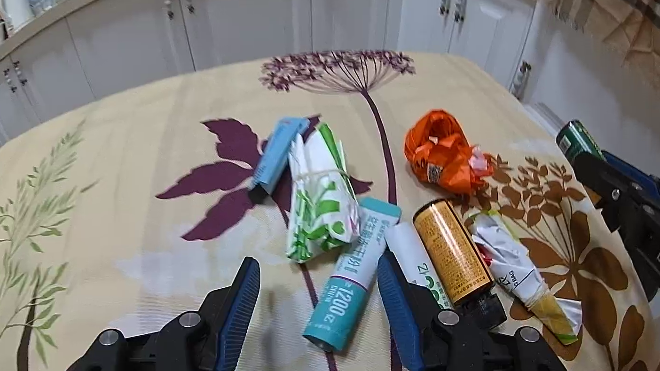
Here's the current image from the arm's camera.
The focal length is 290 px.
If your eyes travel down the frame, which of the teal tube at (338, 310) or the green-white packet at (323, 220) is the final one they meet? the teal tube
In a selfie-style mirrored version of this photo, is the orange plastic bag at (440, 154) on the right side? no
